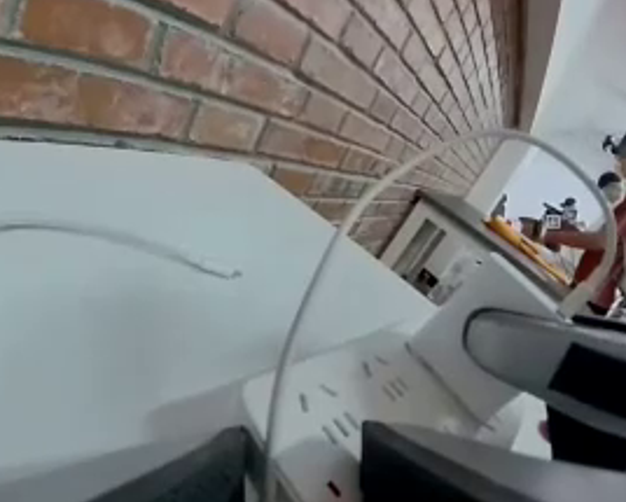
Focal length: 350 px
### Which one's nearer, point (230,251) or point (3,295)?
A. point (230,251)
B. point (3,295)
B

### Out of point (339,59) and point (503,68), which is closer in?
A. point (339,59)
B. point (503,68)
A

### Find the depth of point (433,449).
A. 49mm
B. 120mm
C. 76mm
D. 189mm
C

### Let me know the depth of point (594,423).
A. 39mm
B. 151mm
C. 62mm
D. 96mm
D

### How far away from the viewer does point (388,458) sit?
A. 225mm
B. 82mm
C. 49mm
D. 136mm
B

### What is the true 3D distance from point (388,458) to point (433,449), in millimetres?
12mm

